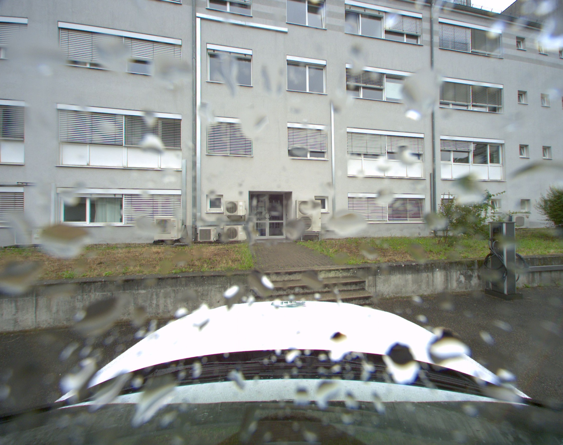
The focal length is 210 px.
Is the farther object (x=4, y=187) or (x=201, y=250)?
(x=4, y=187)

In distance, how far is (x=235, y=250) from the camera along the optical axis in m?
6.16

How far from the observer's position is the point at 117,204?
848 centimetres

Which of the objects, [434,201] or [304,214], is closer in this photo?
[304,214]

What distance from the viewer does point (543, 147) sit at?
12387 mm

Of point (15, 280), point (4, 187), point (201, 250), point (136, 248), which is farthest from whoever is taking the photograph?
point (4, 187)

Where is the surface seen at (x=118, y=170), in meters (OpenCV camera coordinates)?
(-6.44, -1.93, 8.14)

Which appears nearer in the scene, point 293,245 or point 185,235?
point 293,245

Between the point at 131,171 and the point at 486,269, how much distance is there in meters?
11.3

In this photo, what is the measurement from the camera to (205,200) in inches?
344

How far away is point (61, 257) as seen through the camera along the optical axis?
5.24m

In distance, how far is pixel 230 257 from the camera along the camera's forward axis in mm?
4881

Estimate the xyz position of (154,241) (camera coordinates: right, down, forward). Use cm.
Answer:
(-518, 80, 833)

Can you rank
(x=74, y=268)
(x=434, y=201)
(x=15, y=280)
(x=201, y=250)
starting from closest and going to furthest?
(x=15, y=280) → (x=74, y=268) → (x=201, y=250) → (x=434, y=201)

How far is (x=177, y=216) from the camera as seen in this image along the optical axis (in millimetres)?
8557

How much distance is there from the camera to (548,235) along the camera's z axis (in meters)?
8.98

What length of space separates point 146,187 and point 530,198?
19727 mm

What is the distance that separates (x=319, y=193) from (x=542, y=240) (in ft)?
27.3

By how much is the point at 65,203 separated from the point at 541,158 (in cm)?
2367

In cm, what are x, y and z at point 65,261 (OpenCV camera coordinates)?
(-486, 87, 465)

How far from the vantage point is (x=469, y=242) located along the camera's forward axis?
6.74 metres

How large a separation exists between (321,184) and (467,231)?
215 inches

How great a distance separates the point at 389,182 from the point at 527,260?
6.21 metres
